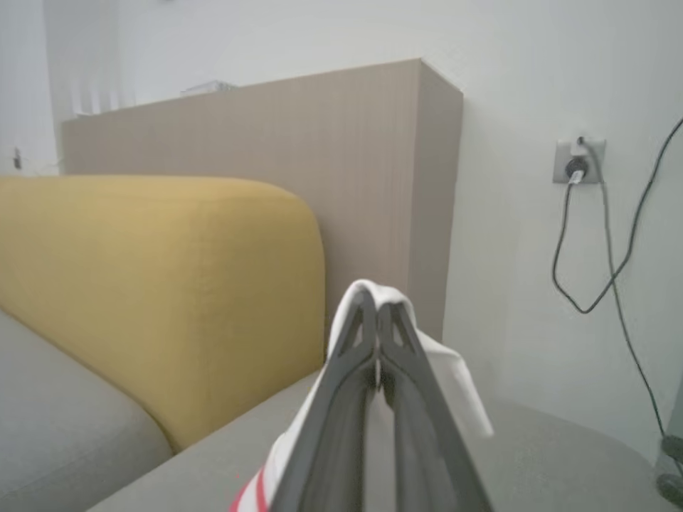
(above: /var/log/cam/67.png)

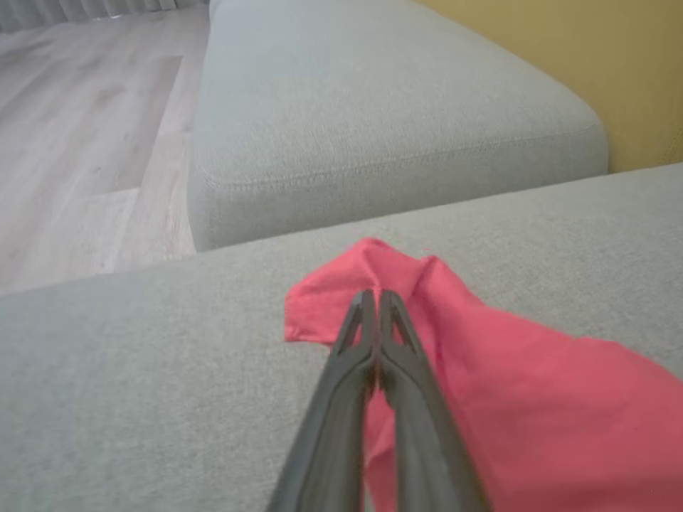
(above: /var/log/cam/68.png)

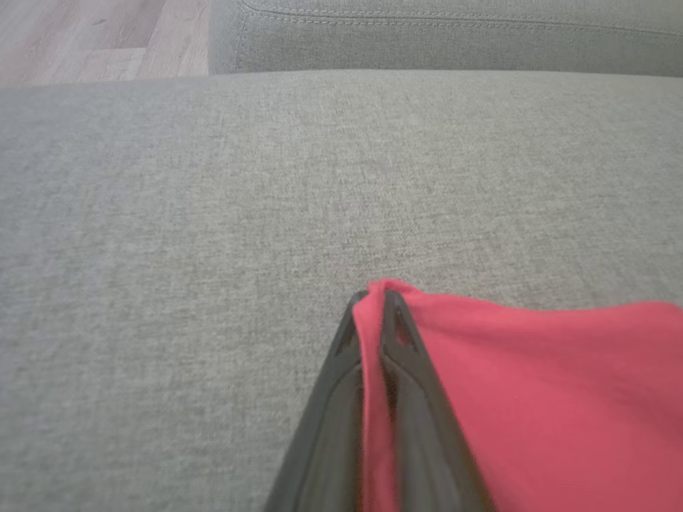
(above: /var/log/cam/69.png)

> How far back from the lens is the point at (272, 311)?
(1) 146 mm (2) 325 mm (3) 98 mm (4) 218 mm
(3)
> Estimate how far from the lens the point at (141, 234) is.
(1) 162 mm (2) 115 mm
(2)
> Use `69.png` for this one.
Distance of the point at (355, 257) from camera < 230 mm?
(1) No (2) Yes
(2)
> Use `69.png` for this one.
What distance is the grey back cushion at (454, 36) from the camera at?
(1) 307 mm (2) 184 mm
(1)
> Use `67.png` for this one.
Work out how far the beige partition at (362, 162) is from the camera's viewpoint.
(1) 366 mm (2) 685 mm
(2)
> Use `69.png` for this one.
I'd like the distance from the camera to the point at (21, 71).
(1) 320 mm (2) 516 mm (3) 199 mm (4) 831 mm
(4)
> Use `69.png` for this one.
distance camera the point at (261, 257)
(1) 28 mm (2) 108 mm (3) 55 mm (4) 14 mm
(2)
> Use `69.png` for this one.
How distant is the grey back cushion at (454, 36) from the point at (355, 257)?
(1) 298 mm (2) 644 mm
(1)
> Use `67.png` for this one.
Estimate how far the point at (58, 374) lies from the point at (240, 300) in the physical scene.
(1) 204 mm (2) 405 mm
(2)
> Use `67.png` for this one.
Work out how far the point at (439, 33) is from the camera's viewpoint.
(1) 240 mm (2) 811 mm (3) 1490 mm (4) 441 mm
(2)
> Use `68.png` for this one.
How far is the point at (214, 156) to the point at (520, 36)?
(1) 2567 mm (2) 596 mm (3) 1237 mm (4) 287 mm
(2)
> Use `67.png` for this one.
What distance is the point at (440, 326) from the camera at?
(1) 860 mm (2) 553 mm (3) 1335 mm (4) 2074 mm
(1)
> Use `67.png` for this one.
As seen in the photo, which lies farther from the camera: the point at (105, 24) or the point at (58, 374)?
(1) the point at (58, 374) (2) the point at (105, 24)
(2)
